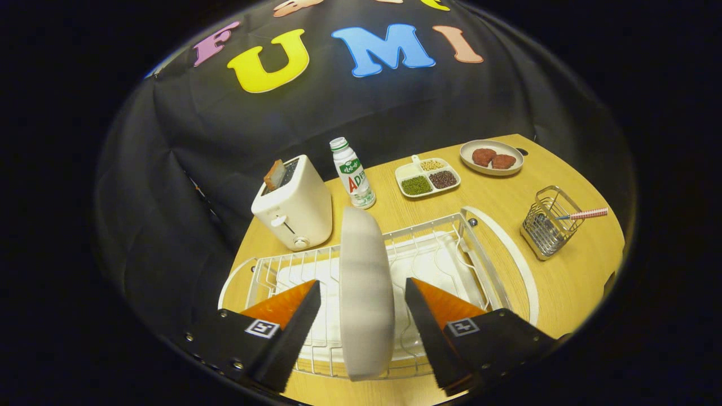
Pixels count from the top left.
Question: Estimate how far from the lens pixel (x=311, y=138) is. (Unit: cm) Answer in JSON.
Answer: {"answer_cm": 61.5}

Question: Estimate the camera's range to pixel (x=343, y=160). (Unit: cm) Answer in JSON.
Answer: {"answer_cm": 37.2}

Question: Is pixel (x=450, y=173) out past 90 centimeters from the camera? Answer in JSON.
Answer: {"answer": false}

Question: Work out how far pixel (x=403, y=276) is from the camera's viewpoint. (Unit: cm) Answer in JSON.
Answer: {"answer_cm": 28.8}

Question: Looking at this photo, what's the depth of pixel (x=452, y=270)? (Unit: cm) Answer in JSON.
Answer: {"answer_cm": 26.5}

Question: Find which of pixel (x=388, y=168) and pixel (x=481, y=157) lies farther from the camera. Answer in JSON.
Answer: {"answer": "pixel (x=388, y=168)"}

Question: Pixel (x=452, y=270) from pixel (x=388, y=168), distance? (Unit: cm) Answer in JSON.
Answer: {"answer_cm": 44.8}

